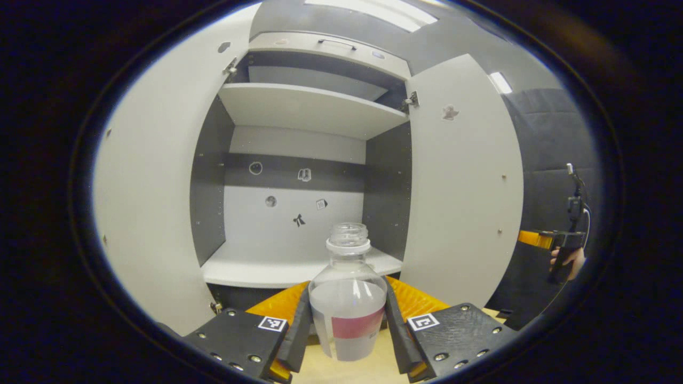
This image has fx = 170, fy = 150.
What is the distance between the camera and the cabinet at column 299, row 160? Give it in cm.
56.9cm
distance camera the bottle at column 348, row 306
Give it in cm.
8.8cm
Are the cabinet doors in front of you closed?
No, the cabinet doors are standing open.
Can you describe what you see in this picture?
My gripper is holding a clear plastic bottle with a pinkish-red label in front of an open white and grey cabinet, with part of another device and a hand visible at the right.
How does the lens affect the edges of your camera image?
The fisheye lens leaves the outer edges and corners black and makes straight lines look curved.
